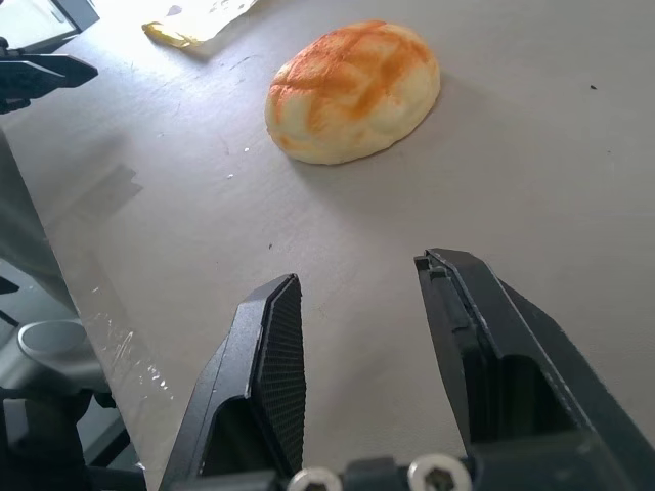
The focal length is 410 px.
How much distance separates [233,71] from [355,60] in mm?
160

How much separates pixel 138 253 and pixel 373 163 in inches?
5.57

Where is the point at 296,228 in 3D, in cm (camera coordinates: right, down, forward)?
(-1.1, -0.8, 18.6)

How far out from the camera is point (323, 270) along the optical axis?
0.166 metres

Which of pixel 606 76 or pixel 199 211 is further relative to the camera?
pixel 199 211

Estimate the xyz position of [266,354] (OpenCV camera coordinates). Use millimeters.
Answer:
(-9, 19, 69)

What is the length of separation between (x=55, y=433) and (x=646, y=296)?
16.91 inches

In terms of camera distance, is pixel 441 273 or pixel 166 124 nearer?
pixel 441 273

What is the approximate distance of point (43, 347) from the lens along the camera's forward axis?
1.283 ft

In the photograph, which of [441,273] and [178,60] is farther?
[178,60]

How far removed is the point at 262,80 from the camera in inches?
11.05

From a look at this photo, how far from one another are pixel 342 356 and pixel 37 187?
0.335 metres

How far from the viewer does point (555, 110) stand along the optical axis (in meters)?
0.158

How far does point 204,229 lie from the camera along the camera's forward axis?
0.215 meters

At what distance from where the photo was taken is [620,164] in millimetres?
134

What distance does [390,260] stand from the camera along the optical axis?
15.3 centimetres

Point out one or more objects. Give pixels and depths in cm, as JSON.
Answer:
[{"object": "orange snack", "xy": [353, 91], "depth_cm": 17.6}]

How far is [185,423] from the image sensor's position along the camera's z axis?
0.062 metres
